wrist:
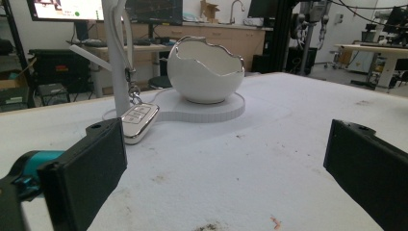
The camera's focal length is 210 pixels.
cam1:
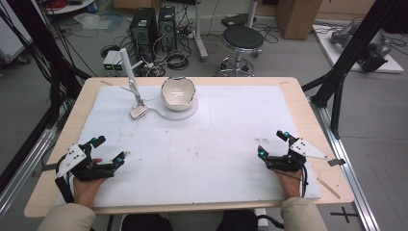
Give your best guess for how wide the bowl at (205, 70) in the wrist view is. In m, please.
approx. 0.126m
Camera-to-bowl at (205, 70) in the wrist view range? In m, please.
approx. 0.313m
